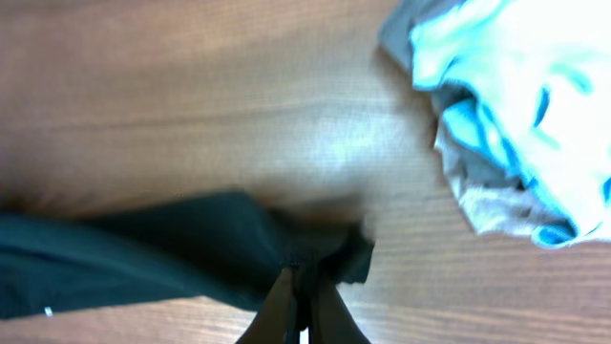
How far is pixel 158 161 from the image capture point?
0.380 meters

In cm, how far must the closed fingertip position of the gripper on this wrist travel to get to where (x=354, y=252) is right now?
24.9

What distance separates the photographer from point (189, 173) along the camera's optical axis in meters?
0.372

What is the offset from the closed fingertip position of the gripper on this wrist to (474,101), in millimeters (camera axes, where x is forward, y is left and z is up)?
(129, -125, 85)

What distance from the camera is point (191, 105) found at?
37.3 cm

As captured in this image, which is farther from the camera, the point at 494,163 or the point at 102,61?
the point at 102,61

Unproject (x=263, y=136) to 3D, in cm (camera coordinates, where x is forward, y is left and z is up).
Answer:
(35.5, 4.4, 3.9)

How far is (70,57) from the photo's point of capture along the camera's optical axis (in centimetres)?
40.6

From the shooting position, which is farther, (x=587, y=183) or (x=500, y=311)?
(x=500, y=311)

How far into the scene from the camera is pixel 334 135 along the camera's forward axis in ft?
1.118

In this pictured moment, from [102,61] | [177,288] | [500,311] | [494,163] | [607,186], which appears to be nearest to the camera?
[607,186]

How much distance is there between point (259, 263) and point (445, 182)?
219 millimetres

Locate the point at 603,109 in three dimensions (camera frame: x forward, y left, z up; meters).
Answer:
(0.187, -0.183, 0.037)

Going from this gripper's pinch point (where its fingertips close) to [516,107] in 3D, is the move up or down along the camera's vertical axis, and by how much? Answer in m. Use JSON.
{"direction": "up", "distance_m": 0.074}

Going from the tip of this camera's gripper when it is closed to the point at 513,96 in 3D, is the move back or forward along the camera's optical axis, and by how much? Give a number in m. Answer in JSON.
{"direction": "forward", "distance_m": 0.097}

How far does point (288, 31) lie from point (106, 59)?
0.242m

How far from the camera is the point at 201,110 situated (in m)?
0.370

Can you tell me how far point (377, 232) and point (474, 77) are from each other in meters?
0.185

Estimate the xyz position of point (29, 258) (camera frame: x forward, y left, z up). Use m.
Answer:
(0.393, 0.351, -0.113)

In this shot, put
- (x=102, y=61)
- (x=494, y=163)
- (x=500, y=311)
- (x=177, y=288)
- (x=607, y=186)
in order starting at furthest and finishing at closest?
(x=102, y=61) → (x=177, y=288) → (x=500, y=311) → (x=494, y=163) → (x=607, y=186)

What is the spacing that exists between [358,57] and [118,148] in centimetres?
31.3

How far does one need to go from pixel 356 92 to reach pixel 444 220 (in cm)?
16.3

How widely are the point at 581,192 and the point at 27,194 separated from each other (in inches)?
23.26

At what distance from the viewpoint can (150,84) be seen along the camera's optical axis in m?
0.384

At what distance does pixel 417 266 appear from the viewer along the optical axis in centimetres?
32.3

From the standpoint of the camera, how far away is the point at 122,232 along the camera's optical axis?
0.383 metres

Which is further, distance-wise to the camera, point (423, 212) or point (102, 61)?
point (102, 61)
